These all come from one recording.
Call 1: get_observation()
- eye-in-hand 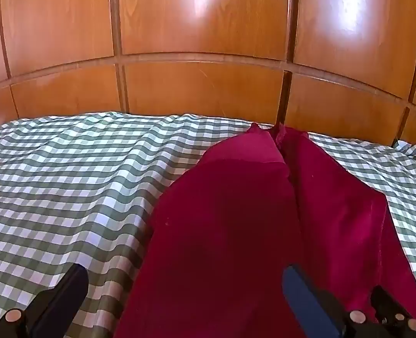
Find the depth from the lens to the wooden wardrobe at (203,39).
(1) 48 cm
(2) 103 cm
1
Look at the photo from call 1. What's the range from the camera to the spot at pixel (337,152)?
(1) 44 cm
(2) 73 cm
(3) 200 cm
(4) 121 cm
1
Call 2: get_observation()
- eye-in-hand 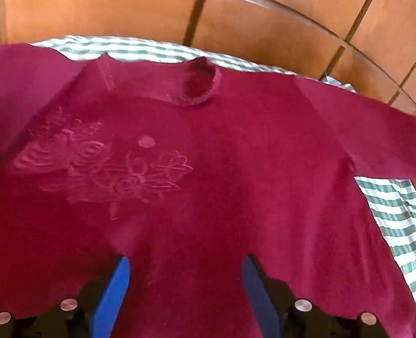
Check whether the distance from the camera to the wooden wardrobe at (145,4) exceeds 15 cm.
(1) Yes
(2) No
1
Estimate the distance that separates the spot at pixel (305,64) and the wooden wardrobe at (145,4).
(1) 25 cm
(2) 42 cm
2
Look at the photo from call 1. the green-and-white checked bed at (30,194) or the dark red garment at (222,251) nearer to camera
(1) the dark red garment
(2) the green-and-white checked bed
1
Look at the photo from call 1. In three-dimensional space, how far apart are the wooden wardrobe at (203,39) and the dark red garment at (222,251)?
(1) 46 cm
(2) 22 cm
1
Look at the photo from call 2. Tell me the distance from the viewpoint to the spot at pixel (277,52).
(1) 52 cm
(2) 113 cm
1
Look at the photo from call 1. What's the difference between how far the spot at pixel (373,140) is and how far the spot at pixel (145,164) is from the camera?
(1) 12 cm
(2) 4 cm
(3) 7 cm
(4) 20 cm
4
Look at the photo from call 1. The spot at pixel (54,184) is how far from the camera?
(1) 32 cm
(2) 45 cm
1
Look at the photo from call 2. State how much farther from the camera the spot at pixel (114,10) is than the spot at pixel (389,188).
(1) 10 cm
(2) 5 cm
2
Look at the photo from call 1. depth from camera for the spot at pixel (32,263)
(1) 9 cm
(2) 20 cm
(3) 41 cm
2
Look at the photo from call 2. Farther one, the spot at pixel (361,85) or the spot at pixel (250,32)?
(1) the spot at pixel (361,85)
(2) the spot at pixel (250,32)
1
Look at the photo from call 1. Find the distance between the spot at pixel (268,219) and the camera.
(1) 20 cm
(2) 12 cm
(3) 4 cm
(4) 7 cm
1
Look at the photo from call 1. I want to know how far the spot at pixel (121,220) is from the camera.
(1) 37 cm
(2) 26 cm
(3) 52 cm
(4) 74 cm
2
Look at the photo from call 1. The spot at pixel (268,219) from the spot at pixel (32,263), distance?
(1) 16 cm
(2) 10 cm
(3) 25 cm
3
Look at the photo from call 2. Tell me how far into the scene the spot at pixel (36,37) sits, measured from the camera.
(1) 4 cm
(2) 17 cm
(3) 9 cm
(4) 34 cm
4
